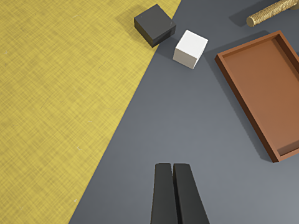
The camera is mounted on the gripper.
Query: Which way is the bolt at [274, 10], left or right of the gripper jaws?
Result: right
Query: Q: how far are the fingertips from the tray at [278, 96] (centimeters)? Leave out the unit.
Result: 29.7
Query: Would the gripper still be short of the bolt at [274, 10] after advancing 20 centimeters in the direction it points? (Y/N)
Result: Y
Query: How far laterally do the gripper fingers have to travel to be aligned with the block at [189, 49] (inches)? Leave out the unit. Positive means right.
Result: 1.8
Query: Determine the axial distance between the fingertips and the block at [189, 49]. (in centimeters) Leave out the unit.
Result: 24.9
